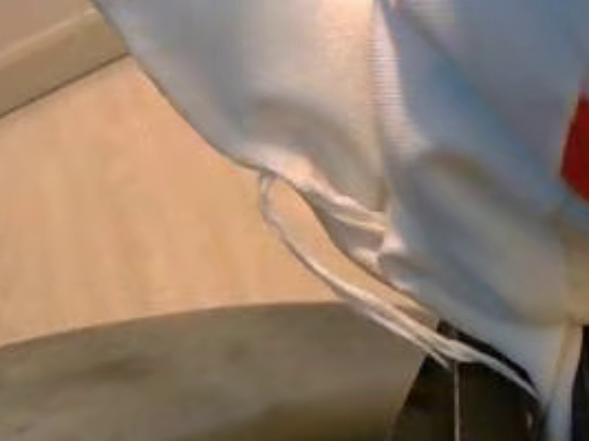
the spot at column 501, row 274 z-depth (meters)	0.079
straight-line distance the spot at column 314, row 115 to the spot at column 426, row 415 (meters)	0.034
the spot at column 354, row 201 depth from viewpoint (meters)	0.094
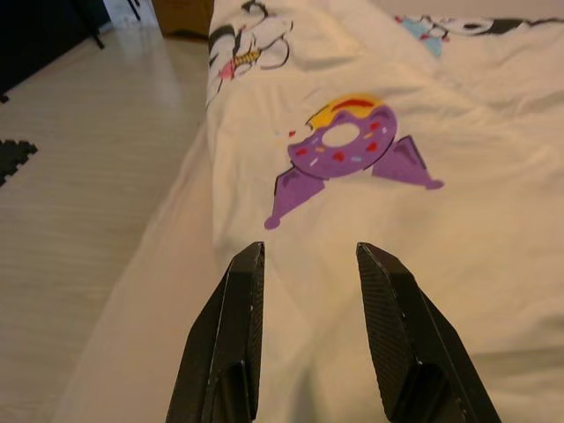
the spot at column 397, row 291 z-depth (meters)	0.083
straight-line distance the spot at column 298, row 352 to the spot at column 516, row 91 (meters)	0.392
the spot at column 436, row 170 depth from viewpoint (meters)	0.221
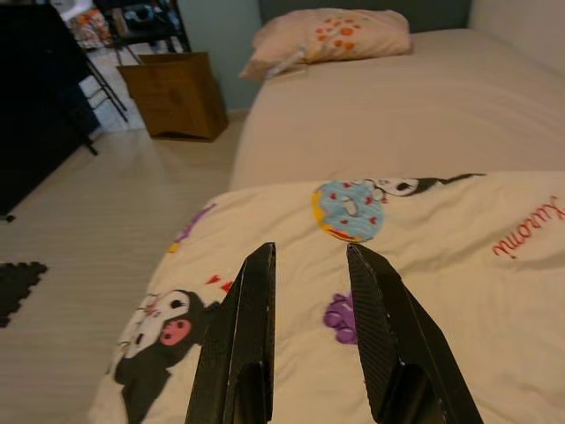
the spot at column 226, row 232 z-depth (meters)	0.614
straight-line distance the spot at column 226, row 232 to the spot at column 96, row 407 (meters)	0.298
the spot at column 227, row 303 depth from viewpoint (meters)	0.083
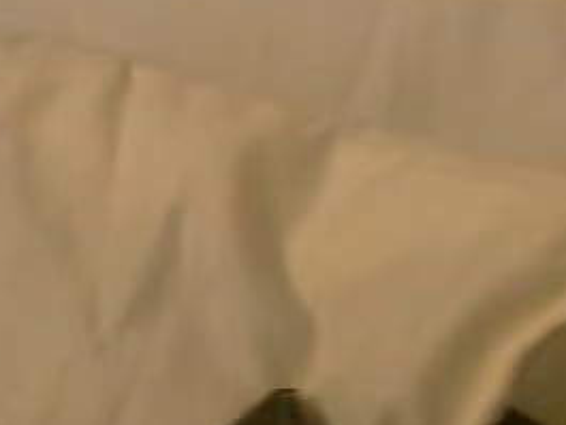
the spot at column 376, row 105 z-depth (meters)	0.211
straight-line distance the spot at column 381, row 156 to the spot at column 270, row 368 (meters)	0.039
the spot at column 270, row 368 depth from viewpoint (meters)	0.119
